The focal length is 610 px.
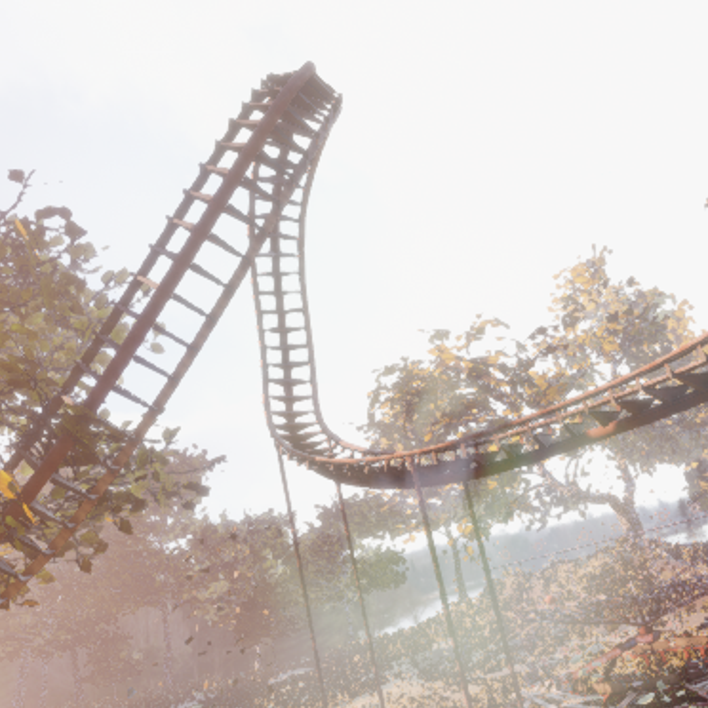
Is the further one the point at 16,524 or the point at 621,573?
the point at 621,573

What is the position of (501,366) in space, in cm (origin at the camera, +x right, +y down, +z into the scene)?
(1152, 115, 4579)

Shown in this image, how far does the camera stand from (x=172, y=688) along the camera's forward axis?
63471mm

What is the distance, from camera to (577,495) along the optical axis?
52926 mm

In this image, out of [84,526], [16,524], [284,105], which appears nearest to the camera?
[16,524]

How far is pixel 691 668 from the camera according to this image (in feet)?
55.3

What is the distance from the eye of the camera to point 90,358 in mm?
16772

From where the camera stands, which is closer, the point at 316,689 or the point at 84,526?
the point at 84,526

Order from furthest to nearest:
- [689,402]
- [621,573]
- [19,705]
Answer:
[19,705] → [621,573] → [689,402]

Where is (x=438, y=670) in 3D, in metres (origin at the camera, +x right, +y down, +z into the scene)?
(5.93, 22.12, 39.34)

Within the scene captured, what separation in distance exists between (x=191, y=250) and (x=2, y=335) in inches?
190

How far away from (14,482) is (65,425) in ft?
6.06

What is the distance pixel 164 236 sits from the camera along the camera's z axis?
56.8 feet

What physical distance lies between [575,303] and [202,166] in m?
61.5

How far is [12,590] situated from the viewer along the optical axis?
1669cm

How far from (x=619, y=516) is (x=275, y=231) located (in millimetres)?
45532

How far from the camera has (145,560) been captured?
70.9 meters

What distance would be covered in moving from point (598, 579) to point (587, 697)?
1189 inches

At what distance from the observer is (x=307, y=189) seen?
26.6 m

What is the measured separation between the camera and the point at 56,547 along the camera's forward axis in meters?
16.5

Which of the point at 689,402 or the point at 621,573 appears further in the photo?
the point at 621,573

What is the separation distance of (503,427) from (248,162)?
9435mm

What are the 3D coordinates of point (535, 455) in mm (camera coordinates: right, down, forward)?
(4932, 2779, 15607)
